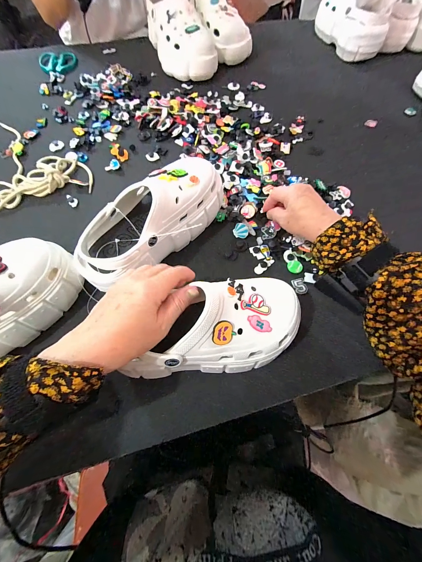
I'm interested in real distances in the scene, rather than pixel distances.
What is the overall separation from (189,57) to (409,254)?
0.63 metres

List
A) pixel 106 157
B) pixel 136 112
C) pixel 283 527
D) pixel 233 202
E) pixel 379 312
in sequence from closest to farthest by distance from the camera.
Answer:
pixel 283 527
pixel 379 312
pixel 233 202
pixel 106 157
pixel 136 112

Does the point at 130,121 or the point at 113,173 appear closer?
the point at 113,173

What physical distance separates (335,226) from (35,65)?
82.3 centimetres

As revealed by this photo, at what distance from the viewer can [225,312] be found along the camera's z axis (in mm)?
247

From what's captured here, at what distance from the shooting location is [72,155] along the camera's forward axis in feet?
1.57

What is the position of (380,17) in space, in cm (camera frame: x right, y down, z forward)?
(41.9, -65.4, 56.8)

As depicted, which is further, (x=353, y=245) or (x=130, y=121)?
(x=130, y=121)

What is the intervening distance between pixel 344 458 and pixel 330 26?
1.31 m

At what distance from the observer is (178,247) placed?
1.189 ft

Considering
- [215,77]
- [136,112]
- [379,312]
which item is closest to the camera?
[379,312]

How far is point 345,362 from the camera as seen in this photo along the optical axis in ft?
2.61

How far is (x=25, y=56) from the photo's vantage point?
1.940ft

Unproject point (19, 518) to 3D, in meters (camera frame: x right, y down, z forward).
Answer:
(-0.549, 0.679, 0.656)

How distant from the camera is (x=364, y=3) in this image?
0.57 meters

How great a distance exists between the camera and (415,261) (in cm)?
23.8

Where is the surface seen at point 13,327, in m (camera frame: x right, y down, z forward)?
(-0.251, 0.060, 0.291)

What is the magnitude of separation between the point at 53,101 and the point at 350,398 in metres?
1.18

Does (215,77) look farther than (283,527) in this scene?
Yes

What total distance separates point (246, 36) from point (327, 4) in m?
0.29

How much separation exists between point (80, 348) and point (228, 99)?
62.9cm

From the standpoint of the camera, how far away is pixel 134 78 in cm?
57.4

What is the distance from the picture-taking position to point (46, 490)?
0.72 meters
